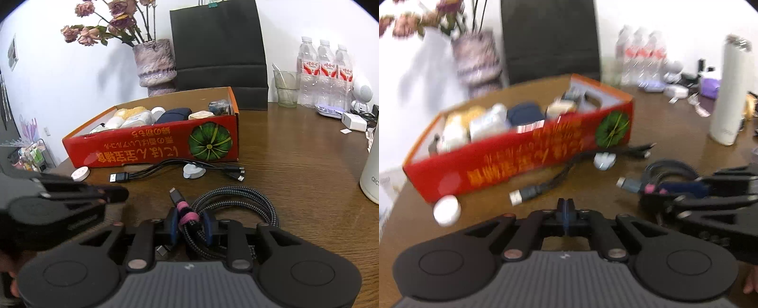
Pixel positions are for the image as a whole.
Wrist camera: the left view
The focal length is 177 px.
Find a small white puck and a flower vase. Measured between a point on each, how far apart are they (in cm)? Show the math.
Small white puck: pixel (193, 171), depth ≈ 23.1 cm
Flower vase: pixel (155, 66), depth ≈ 45.3 cm
Gap across the image ≈ 32.9 cm
Depth gap = 45.3 − 23.1 = 22.2 cm
Total distance = √(gap across the image² + depth gap²) = √(32.9² + 22.2²) = 39.7 cm
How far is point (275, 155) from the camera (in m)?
0.247
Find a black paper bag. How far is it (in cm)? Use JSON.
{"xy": [218, 52], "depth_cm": 38.6}
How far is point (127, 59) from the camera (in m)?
0.585
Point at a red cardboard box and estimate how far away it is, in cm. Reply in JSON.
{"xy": [151, 151], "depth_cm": 25.6}
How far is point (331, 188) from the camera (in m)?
0.169
